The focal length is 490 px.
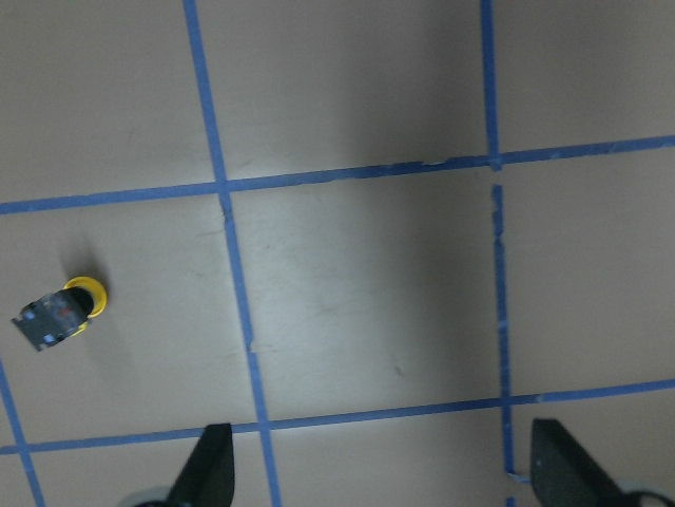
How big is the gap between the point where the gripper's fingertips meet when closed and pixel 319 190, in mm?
299

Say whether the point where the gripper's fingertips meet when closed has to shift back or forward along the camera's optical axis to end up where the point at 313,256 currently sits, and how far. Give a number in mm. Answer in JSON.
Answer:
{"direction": "forward", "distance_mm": 288}

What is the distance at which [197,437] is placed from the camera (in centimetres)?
48.9

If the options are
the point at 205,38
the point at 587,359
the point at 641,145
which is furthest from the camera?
the point at 587,359

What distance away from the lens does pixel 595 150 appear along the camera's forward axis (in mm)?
432

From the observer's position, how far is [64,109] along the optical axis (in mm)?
413

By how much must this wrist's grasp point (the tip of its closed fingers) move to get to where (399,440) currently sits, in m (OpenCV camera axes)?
(0.047, 0.130, 0.336)

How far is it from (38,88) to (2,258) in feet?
0.512

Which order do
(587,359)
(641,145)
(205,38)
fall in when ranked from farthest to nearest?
(587,359) → (641,145) → (205,38)

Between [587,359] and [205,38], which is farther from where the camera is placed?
[587,359]

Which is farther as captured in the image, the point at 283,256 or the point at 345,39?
the point at 283,256

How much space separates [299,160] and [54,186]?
8.49 inches

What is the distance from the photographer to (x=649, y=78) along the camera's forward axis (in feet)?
1.374

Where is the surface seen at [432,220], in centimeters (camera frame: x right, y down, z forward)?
(8.4, -3.2, 44.3)

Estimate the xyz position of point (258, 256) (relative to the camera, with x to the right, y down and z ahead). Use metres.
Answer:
(-0.074, 0.001, 0.447)

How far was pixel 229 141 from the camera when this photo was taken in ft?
1.385

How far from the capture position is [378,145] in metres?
0.426

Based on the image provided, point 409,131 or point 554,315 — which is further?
point 554,315

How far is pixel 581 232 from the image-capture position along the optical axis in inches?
17.68

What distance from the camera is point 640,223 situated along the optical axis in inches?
17.65

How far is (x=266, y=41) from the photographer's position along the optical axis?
404 millimetres

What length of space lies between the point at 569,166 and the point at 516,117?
0.066 m

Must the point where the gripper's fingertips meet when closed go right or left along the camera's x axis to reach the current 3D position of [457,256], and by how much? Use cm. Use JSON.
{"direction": "right", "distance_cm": 9.5}

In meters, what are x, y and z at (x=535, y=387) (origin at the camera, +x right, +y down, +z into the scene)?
(0.193, 0.131, 0.486)

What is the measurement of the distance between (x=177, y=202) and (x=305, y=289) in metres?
0.138

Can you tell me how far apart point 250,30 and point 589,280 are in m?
0.376

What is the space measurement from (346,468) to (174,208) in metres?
0.309
